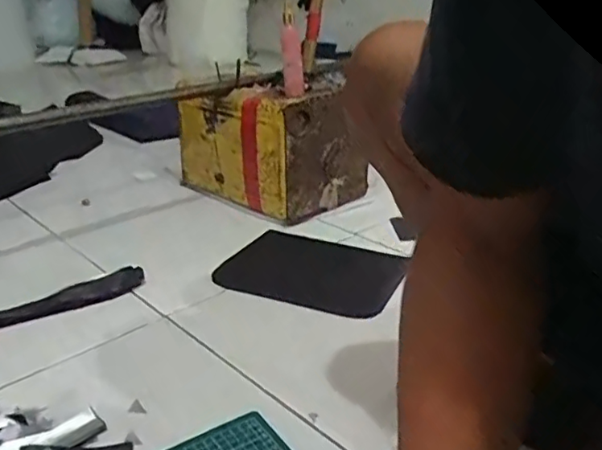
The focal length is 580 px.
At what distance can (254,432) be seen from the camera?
24.01 inches

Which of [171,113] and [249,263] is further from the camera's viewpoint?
[171,113]

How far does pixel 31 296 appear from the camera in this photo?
1167 mm

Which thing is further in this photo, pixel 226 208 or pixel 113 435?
pixel 226 208

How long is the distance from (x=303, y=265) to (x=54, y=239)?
472 mm

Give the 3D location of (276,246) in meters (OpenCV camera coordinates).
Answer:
(-0.043, 0.037, 1.023)

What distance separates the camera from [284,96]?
1.028m

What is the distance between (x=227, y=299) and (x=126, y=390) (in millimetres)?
230

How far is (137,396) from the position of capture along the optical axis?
0.679m

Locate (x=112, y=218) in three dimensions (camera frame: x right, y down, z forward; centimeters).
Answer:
(-39.2, -1.4, 120.8)

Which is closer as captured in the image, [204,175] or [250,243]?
[250,243]

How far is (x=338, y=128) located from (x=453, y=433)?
815 millimetres

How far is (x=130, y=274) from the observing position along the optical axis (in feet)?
2.914

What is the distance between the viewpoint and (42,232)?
109.2cm

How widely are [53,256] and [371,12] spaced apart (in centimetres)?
80.0

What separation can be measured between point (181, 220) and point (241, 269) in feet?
1.077

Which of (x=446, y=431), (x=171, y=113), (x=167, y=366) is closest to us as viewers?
(x=446, y=431)

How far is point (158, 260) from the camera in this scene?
1.251 m

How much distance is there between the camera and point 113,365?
728mm

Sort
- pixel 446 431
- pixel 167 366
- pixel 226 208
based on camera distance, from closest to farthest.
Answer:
pixel 446 431, pixel 167 366, pixel 226 208

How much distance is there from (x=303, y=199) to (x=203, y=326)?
36.7cm

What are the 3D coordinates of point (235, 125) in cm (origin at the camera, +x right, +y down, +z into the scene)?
(-12.4, -18.8, 109.8)

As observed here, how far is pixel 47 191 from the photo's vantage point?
1.366 metres
